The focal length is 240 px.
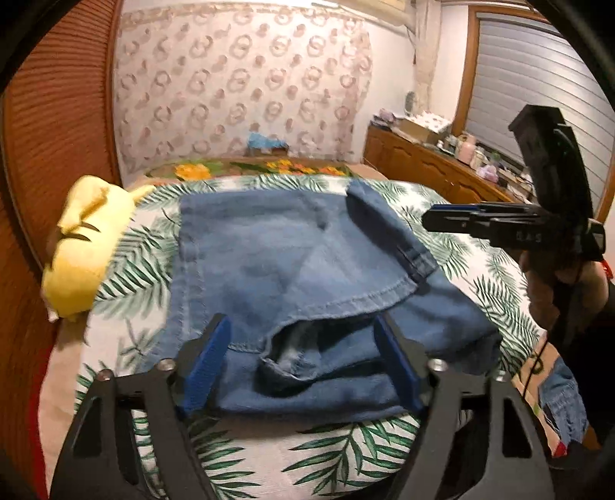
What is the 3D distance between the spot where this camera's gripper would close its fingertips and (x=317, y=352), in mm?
32

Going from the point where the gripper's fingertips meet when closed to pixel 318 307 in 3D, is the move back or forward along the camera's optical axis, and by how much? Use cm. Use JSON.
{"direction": "forward", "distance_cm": 3.4}

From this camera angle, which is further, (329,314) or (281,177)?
(281,177)

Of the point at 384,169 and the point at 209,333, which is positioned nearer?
the point at 209,333

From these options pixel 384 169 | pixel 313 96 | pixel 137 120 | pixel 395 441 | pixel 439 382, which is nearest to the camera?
pixel 439 382

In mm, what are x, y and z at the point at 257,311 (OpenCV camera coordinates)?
(-32, 39, 170)

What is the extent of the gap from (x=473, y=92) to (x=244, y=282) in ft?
7.581

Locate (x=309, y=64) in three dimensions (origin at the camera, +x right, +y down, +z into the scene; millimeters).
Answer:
(66, -1635, 1508)

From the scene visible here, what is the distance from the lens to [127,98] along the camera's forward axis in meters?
1.177

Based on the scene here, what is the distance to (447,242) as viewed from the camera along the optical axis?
1.118 feet

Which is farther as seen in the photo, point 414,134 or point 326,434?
point 414,134

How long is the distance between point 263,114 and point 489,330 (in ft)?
6.749

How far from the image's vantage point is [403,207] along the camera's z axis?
0.417 metres

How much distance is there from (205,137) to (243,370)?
2.014m

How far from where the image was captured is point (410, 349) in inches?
3.15

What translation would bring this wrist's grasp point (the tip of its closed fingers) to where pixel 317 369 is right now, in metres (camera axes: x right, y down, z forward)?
(0.010, 0.034, 0.006)

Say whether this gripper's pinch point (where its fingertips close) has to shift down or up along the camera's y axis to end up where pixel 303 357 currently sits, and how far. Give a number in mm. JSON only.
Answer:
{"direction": "down", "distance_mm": 27}

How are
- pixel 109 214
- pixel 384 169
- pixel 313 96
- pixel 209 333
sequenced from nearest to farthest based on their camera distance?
1. pixel 209 333
2. pixel 109 214
3. pixel 313 96
4. pixel 384 169

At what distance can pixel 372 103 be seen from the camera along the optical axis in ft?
6.128

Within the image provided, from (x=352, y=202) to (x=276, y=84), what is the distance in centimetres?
190.6

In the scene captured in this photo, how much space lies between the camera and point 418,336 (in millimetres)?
167

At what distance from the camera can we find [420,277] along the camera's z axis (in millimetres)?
213

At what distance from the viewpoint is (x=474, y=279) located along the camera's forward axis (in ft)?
0.904

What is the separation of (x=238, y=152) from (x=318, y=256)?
1940 mm

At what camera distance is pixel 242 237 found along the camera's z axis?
0.735 ft

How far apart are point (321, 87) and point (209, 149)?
1107 millimetres

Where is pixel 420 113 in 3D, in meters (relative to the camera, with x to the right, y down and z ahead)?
(1.089, -1.321, 1.672)
